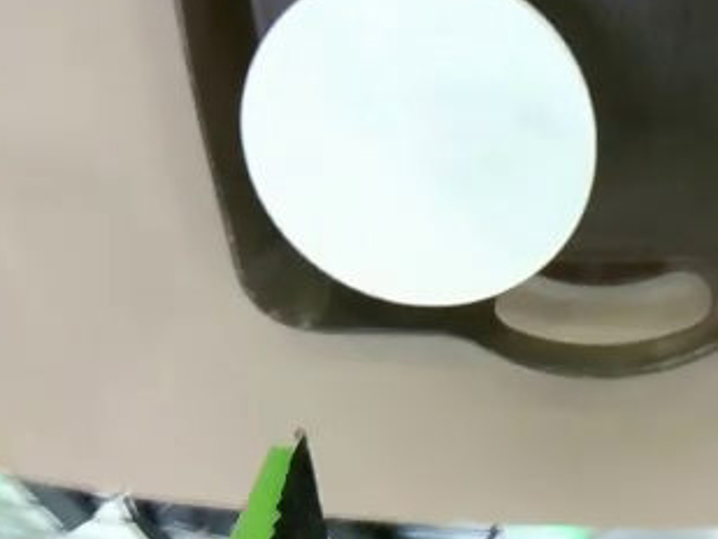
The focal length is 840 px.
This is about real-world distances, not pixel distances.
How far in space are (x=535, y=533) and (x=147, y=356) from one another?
319 mm

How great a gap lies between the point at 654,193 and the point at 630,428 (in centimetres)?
11.5

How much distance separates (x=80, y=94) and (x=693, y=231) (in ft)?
0.865

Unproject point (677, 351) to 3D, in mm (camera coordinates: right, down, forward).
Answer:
(117, 32, 295)

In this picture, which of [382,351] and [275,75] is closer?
[275,75]

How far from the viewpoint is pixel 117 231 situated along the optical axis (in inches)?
15.07

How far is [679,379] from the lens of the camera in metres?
0.336

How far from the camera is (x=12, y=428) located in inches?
19.06

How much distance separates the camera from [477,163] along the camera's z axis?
25.4cm

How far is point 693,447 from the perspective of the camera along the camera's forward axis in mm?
351

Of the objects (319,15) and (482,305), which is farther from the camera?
(482,305)

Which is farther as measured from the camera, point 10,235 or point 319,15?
point 10,235

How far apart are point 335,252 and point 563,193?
0.079 meters

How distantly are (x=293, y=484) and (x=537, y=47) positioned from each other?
0.150 m

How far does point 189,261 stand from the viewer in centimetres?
37.9

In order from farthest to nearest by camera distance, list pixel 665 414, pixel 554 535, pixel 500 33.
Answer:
1. pixel 554 535
2. pixel 665 414
3. pixel 500 33

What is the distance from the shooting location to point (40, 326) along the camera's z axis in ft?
1.412

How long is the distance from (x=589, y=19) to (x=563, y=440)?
0.190 meters

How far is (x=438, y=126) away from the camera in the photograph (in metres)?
0.252

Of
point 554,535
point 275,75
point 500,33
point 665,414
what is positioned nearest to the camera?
point 500,33

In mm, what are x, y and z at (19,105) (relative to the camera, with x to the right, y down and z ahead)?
(-160, -73, 366)

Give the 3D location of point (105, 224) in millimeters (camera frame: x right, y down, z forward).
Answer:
(-119, -20, 383)

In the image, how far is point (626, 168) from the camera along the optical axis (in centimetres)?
29.7
